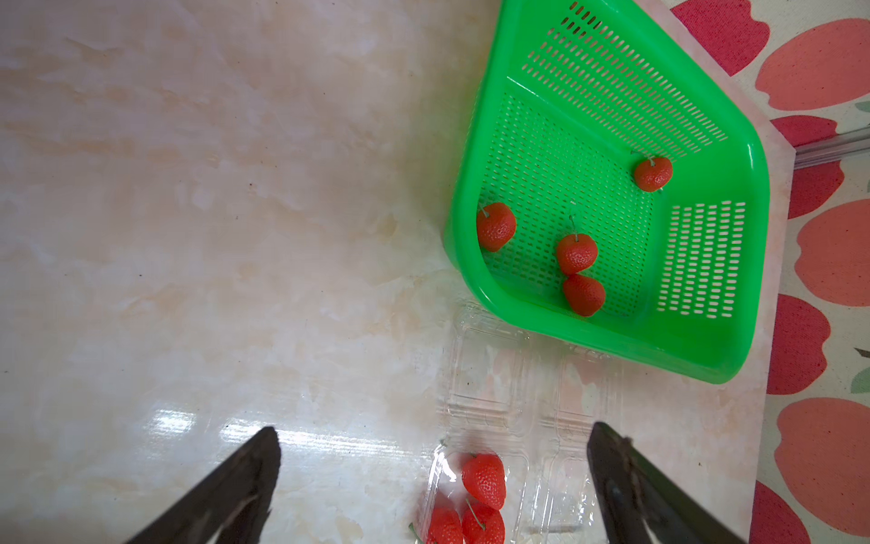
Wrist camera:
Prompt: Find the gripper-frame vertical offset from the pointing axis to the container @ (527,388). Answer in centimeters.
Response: down by 16.6 cm

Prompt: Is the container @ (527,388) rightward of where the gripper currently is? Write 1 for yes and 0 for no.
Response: 1

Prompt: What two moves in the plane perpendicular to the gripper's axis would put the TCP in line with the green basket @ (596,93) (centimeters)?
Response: right by 17.0 cm, up by 9.6 cm

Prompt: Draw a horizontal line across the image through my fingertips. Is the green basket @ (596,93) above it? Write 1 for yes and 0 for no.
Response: 1

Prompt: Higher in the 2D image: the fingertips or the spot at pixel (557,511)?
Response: the fingertips

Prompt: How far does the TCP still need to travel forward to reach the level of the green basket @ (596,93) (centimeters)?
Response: 29.0 cm

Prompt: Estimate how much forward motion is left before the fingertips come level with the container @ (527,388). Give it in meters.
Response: 0.172 m

